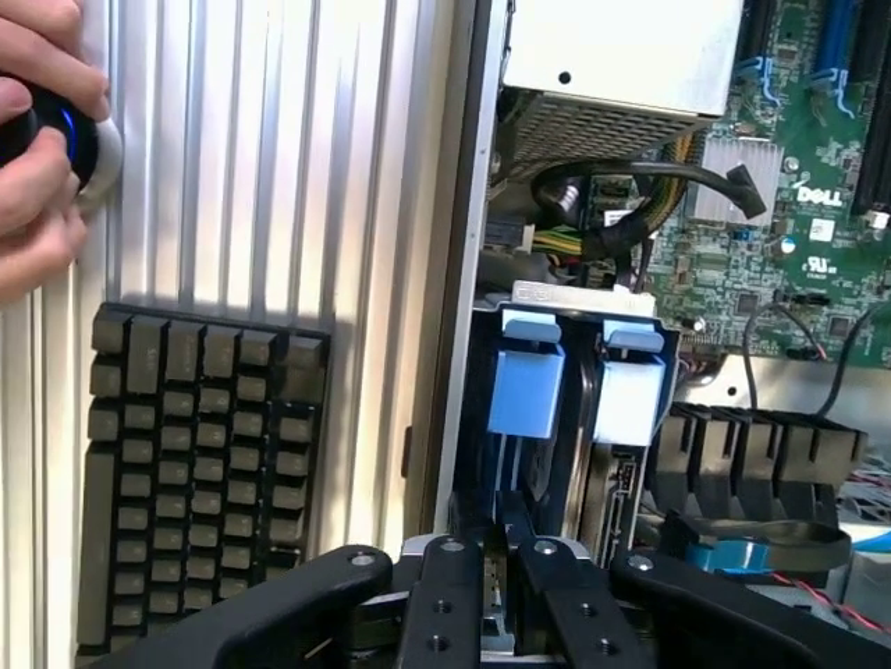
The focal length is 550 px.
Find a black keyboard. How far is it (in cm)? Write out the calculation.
Pixel: (205, 411)
Opposite edges: (86, 483), (311, 495)
Apparent span = sqrt((311 - 86)^2 + (495 - 483)^2) = 225 px
Actual span: about 11.8 cm
Distance = focal length * actual span / apparent span = 550 * 11.8 / 225 = 28.8 cm
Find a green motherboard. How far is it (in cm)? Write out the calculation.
Pixel: (713, 271)
Opposite edges: (730, 351), (862, 84)
Apparent span = sqrt((862 - 730)^2 + (351 - 84)^2) = 298 px
Actual span: about 15.6 cm
Distance = focal length * actual span / apparent span = 550 * 15.6 / 298 = 28.8 cm
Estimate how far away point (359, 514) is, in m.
0.330
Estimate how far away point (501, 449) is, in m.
0.193
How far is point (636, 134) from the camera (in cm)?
17.3
